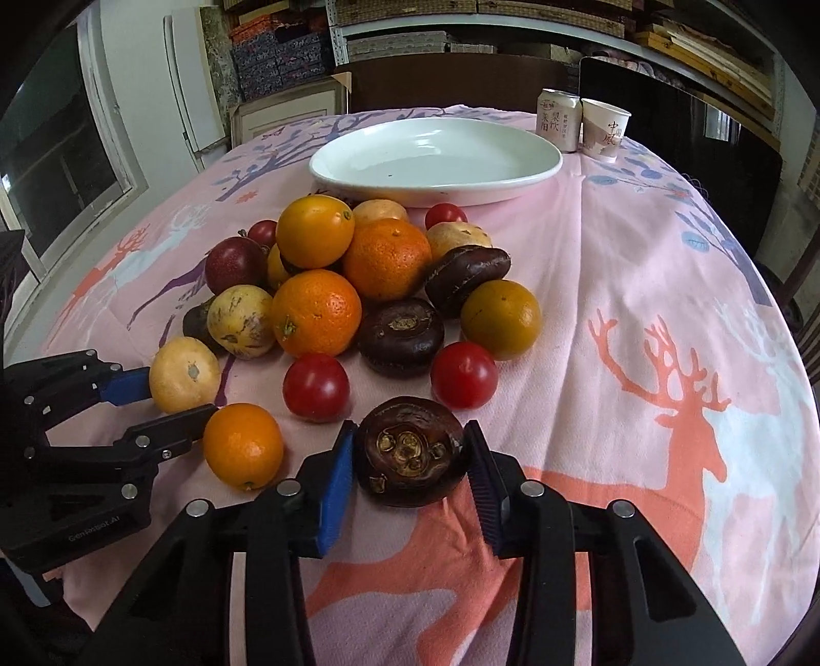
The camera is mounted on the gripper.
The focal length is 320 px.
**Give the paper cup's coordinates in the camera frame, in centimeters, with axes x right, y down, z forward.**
(25.2, -29.9, 27.3)

